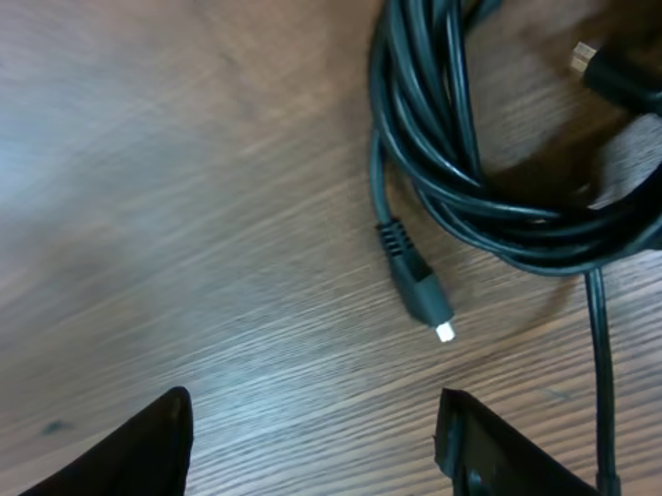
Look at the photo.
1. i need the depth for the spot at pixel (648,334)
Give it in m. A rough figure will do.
0.18 meters
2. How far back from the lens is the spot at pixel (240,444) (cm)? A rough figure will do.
23 centimeters
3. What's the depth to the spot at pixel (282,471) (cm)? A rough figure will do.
23 centimeters
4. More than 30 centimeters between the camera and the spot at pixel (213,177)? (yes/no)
No
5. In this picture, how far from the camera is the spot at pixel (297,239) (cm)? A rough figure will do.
18 centimeters
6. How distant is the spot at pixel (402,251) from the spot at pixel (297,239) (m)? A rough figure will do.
0.04 meters
